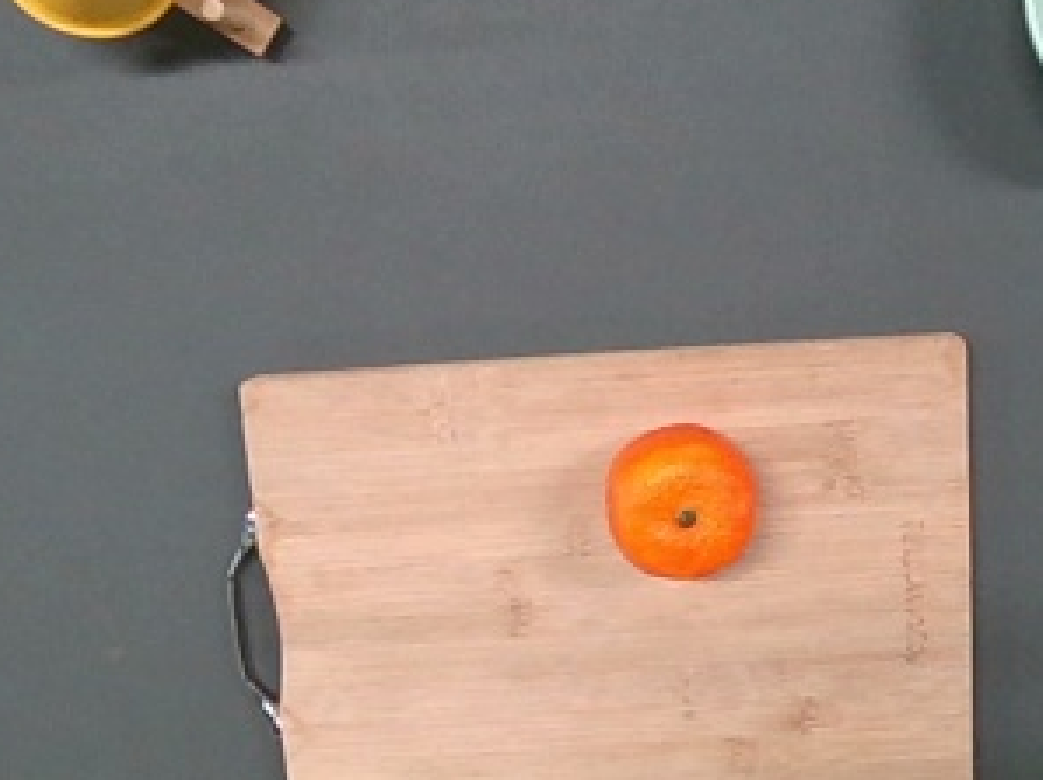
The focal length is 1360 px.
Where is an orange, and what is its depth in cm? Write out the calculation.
Pixel: (684, 484)
Edges: (682, 424), (682, 578)
Size in pixels = 578 − 424 = 154 px
Actual size ≈ 6.6 cm
Depth = focal length × actual size ÷ size in pixels = 1360 × 6.6 ÷ 154 = 58.3 cm
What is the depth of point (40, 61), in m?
0.602
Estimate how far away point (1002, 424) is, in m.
0.628
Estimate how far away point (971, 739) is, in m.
0.645
